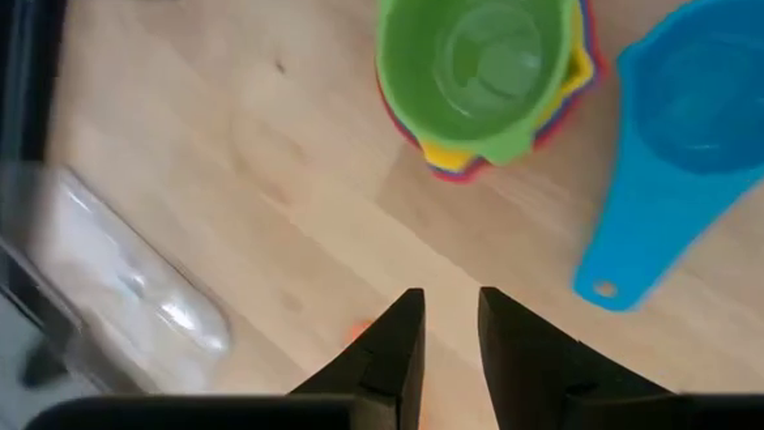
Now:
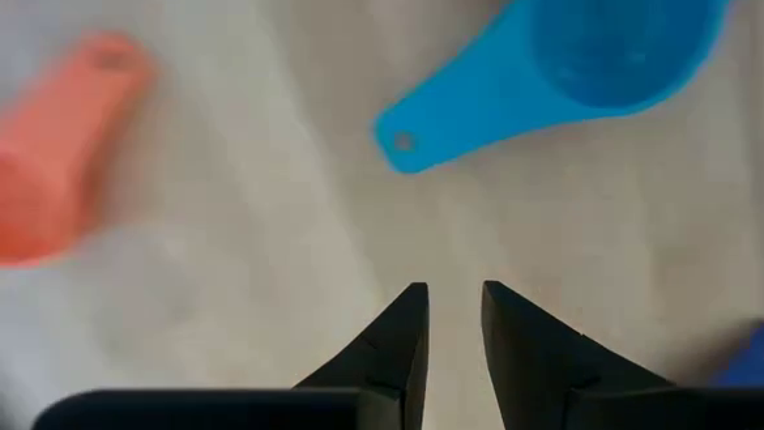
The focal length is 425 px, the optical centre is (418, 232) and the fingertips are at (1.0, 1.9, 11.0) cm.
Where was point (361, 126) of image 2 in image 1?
[560, 291]
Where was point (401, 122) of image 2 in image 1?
[595, 271]
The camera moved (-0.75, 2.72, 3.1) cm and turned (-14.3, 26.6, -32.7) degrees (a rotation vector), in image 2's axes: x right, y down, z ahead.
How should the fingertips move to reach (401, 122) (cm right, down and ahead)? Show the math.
Match in image 1: (595, 271)
Lens distortion: small
Without the rotation = (595, 271) rotated by (14.3, -26.6, 32.7) degrees = (381, 199)
Shift in y = 199 − 122 = 77 px
Pixels from centre = 199 − 232 = -33 px
Depth = (focal length × move down − pixels from centre × move ahead) / shift = (425 × 2.72 − (-33) × 3.1) / 77 = (1156 − (-102.3)) / 77 = 1258.3 / 77 = 16.3 cm
Right of the camera = (x − centre x) × depth / focal length = (401 − 418) × 16.3 / 425 = -0.7 cm
Down from the camera = (y − centre y) × depth / focal length = (122 − 232) × 16.3 / 425 = -4.2 cm
From the fingertips = (right, down, depth) − fingertips = (-0.7, -4.2, 16.3) − (1.0, 1.9, 11.0) = (-1.7, -6.1, 5.3) cm
Between the fingers? no
